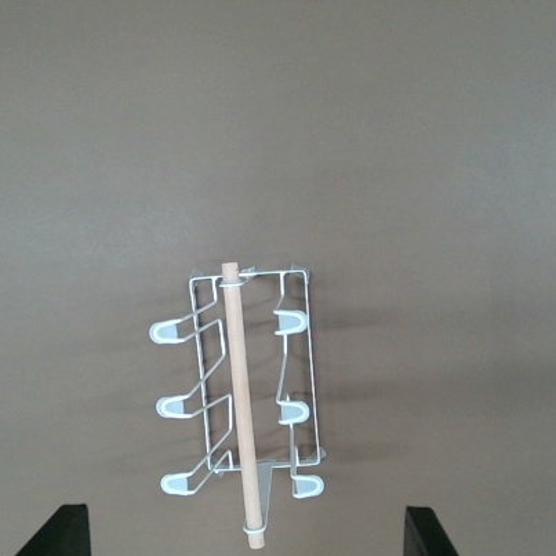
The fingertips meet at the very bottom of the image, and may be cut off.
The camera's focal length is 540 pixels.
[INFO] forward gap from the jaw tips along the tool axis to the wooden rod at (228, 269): 0.279 m
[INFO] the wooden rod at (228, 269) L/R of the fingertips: Left
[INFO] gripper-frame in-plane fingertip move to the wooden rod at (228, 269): Left: 0.032 m and up: 0.093 m
